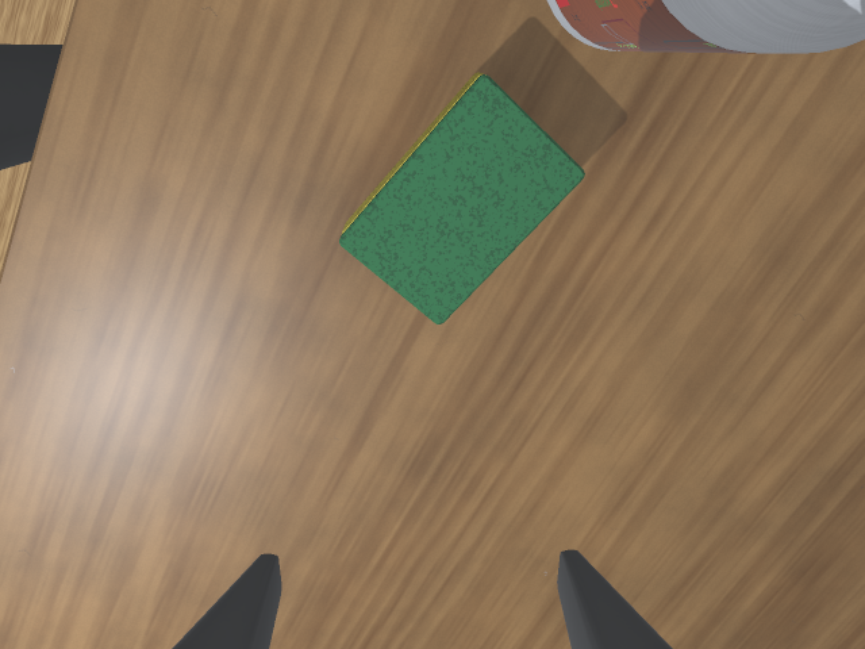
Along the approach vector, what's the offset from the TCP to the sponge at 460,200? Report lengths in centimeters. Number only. 14.8
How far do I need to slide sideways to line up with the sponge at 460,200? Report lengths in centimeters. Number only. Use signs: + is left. -1.7
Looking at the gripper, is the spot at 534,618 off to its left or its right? right
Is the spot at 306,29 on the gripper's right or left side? left
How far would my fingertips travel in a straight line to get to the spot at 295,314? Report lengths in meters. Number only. 0.184
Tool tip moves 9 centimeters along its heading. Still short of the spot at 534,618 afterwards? yes
